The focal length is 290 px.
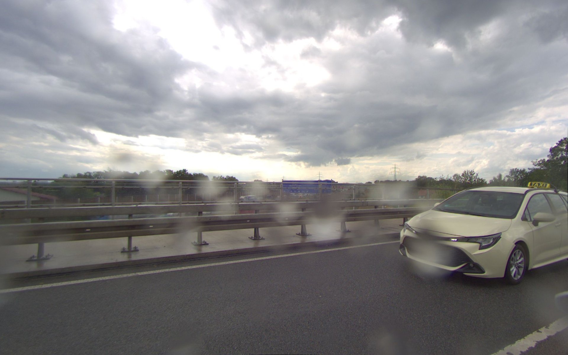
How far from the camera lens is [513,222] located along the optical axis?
4.90 m

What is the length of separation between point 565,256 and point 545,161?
7680 cm

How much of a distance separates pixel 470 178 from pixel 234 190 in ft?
246

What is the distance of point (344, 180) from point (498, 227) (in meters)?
7.70

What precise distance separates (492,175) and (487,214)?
6633 centimetres

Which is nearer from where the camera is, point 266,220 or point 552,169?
point 266,220

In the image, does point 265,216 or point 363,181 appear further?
point 363,181

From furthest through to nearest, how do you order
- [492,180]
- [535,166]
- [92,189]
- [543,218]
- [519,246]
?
[535,166] > [492,180] > [92,189] > [543,218] > [519,246]

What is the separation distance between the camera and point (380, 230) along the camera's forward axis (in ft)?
26.4

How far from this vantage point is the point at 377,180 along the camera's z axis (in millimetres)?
13342

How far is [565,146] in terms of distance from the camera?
59066 mm

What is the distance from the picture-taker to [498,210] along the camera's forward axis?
538 cm

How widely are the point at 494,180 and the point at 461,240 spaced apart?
223ft

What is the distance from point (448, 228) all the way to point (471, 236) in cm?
43

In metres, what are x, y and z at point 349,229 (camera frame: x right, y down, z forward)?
(1.76, 1.33, 8.08)

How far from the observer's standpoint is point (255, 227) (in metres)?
6.80

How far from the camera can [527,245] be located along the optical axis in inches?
186

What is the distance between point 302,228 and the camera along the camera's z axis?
7502mm

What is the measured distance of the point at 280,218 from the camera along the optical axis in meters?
6.90

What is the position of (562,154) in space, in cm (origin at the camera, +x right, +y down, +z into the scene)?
(5681, -497, 5994)

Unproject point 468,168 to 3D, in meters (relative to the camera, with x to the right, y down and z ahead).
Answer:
(44.74, -2.58, 71.44)

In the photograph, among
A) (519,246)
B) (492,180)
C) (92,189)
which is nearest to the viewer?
(519,246)

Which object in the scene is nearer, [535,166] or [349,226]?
[349,226]
